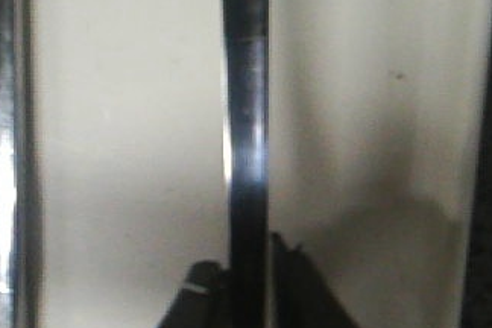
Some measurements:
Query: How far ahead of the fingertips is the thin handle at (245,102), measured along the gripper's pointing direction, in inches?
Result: 0.6in.
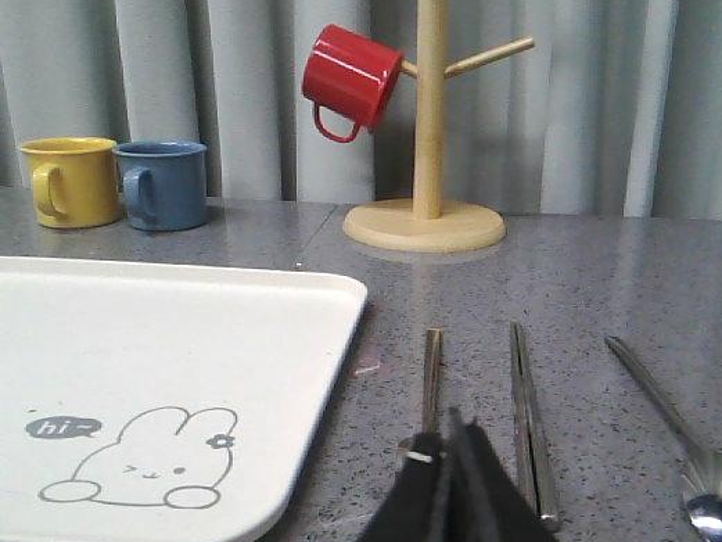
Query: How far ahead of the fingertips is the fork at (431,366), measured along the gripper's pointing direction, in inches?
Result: 9.3in.
